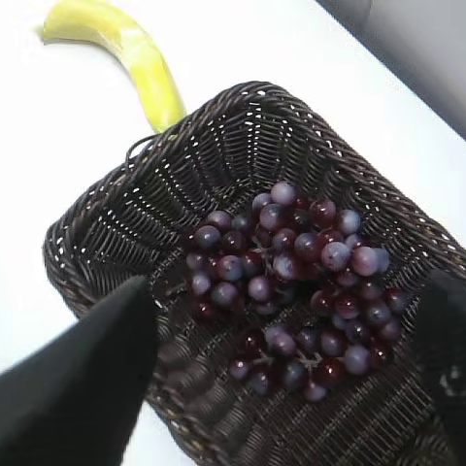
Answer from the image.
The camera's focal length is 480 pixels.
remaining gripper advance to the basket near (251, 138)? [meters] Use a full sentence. In the gripper's forward direction, the gap from the tips to the basket near (251, 138) measures 0.246 meters.
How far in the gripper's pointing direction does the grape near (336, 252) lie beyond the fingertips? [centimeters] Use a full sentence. Looking down the gripper's axis, the fingertips are behind the grape near (336, 252) by 15.9 centimeters.
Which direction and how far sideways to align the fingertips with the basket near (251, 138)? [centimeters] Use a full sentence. The left/right gap between the gripper fingers and the basket near (251, 138) measures 2.3 centimeters to the left.
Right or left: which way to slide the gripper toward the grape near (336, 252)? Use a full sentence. Aligning the TCP with the grape near (336, 252) requires a shift to the right.
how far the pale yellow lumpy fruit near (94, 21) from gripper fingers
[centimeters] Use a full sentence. The pale yellow lumpy fruit near (94, 21) sits 39.4 centimeters from the gripper's fingertips.
